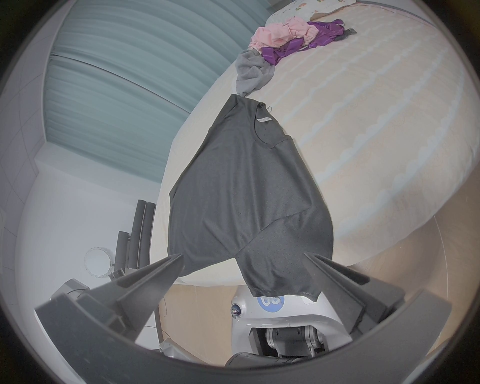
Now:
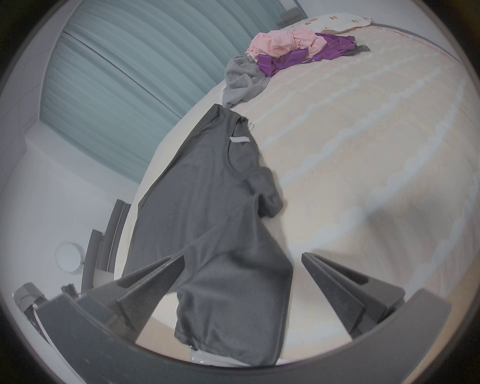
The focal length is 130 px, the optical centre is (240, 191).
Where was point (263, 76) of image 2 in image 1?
[269, 66]
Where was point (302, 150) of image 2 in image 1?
[311, 121]
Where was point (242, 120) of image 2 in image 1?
[261, 105]
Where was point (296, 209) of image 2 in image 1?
[312, 156]
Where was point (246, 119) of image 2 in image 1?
[264, 104]
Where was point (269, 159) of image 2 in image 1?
[288, 130]
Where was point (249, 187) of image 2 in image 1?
[278, 149]
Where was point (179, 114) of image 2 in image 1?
[186, 108]
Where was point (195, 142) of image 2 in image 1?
[220, 128]
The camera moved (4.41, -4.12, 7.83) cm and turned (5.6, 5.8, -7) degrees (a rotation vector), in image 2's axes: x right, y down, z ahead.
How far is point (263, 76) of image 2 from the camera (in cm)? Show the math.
Same point in image 1: (269, 66)
Lens distortion: too large to triangulate
Depth by eye ≈ 31.6 cm
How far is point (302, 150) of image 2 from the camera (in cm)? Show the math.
Same point in image 1: (311, 121)
Lens distortion: too large to triangulate
Depth by eye ≈ 14.9 cm
